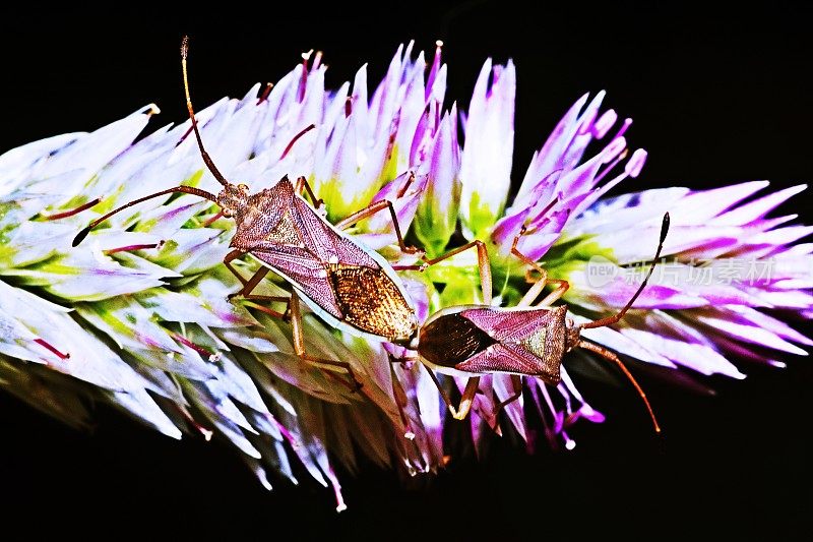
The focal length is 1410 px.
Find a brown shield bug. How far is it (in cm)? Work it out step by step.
Position in the image: (308, 254)
Edges: (82, 205), (415, 318)
Apparent size = √((415 - 82)² + (318 - 205)²) = 352 px
Physical size ≈ 1.5 cm
Distance = focal length · physical size / apparent size = 1410 · 1.5 / 352 = 6.0 cm
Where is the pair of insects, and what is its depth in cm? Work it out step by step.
Position in the image: (382, 291)
Edges: (122, 205), (650, 409)
Apparent size = √((650 - 122)² + (409 - 205)²) = 566 px
Physical size ≈ 2.4 cm
Distance = focal length · physical size / apparent size = 1410 · 2.4 / 566 = 6.0 cm
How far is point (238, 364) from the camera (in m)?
0.062
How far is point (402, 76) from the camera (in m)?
0.064
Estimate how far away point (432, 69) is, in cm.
6.4
